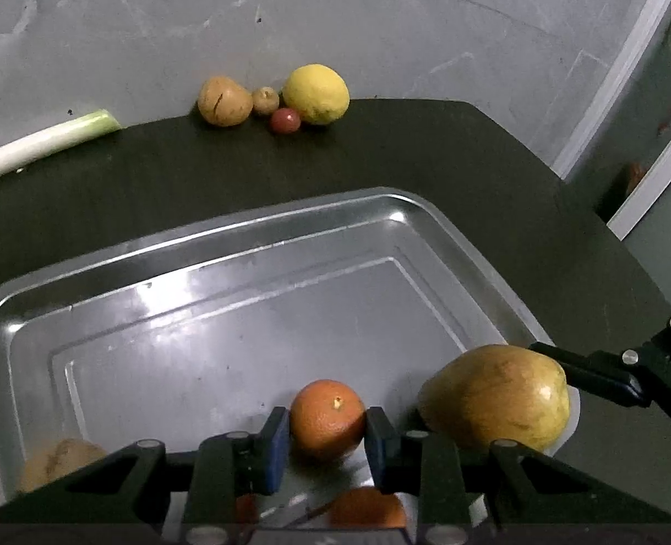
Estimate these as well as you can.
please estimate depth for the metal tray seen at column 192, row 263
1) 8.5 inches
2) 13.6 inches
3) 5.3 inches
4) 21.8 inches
1

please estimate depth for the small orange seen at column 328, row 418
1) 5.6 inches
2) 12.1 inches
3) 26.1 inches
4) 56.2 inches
1

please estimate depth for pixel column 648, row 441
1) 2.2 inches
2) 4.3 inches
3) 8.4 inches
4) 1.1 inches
3

